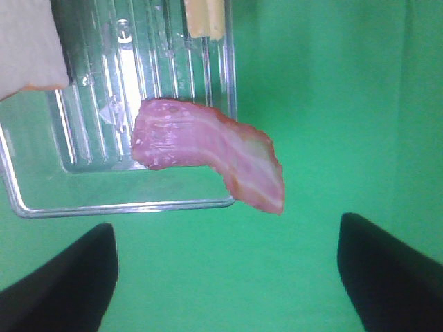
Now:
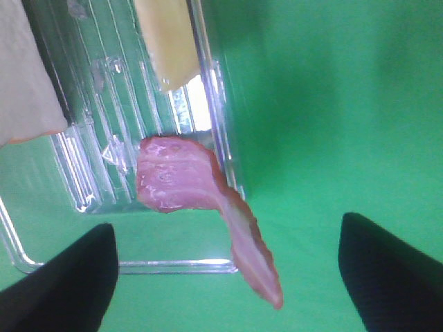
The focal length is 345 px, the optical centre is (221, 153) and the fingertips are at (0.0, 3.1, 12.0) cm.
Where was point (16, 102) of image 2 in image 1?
[34, 51]
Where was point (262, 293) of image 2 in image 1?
[264, 206]
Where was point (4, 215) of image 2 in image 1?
out of view
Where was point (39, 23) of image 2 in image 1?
out of view
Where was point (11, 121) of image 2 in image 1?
[29, 68]
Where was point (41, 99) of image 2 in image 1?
[52, 53]
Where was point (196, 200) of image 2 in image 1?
[187, 158]
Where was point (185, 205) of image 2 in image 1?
[176, 163]
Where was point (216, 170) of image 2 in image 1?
[226, 117]
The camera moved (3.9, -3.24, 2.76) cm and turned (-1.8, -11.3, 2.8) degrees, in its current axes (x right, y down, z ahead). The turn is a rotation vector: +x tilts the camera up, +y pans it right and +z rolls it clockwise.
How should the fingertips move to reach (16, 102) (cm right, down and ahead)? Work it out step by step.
Match in image 1: (34, 51)
Lens distortion: small
Corrected for the turn = (34, 51) rotated by (1.8, 11.3, -2.8) degrees = (109, 55)
Shift in x = 109 - 16 = 93 px
Pixels from centre = 109 - 221 = -112 px
Depth = (focal length · move right - pixels from centre · move ahead) / shift = (345 · 3.9 - (-112) · 2.76) / 93 = (1345.5 - (-309.12)) / 93 = 1654.62 / 93 = 17.8 cm
Right of the camera ≈ -10.4 cm
Down from the camera ≈ -2.6 cm
From the fingertips = (right, down, depth) - fingertips = (-10.4, -2.6, 17.8) - (0.0, 3.1, 12.0) = (-10.4, -5.7, 5.8) cm
If I closed now, would that point be between the fingertips? no
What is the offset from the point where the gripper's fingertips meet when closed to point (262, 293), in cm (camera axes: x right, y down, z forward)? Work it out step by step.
Match in image 1: (264, 206)
Lens distortion: small
Corrected for the turn = (264, 206) rotated by (1.8, 11.3, -2.8) degrees = (338, 193)
Shift in y = 193 - 293 = -100 px
Pixels from centre = 193 - 153 = 40 px
Depth = (focal length · move down - pixels from centre · move ahead) / shift = (345 · (-3.24) - 40 · 2.76) / (-100) = (-1117.8 - 110.4) / (-100) = -1228.2 / (-100) = 12.3 cm
Right of the camera = (x - centre x) · depth / focal length = (262 - 221) · 12.3 / 345 = 1.5 cm
Down from the camera = (y - centre y) · depth / focal length = (293 - 153) · 12.3 / 345 = 5.0 cm
From the fingertips = (right, down, depth) - fingertips = (1.5, 5.0, 12.3) - (0.0, 3.1, 12.0) = (1.5, 1.9, 0.3) cm
If I closed now, would that point be between the fingertips? maybe
